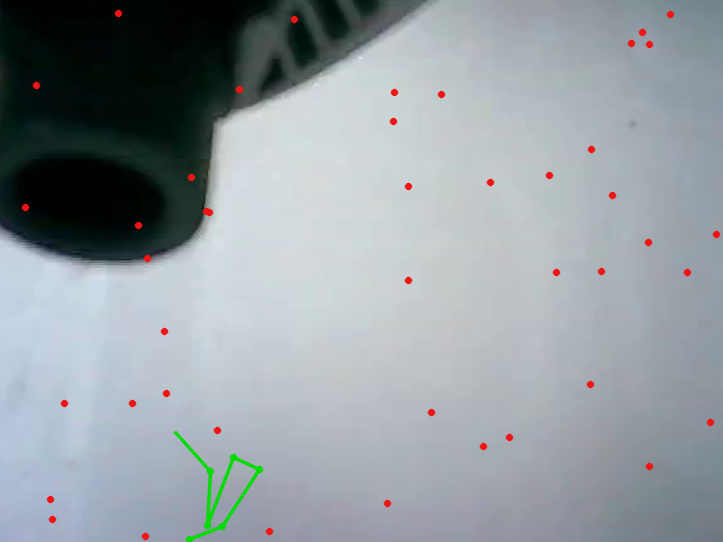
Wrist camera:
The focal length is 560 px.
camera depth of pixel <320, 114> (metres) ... 0.199
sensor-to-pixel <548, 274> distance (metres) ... 0.209
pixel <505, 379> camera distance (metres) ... 0.219
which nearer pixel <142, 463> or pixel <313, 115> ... pixel <313, 115>
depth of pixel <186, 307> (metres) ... 0.217
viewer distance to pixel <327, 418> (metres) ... 0.226
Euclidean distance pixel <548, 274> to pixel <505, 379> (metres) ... 0.045
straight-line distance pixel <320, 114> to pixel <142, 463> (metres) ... 0.156
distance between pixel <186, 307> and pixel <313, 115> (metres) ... 0.086
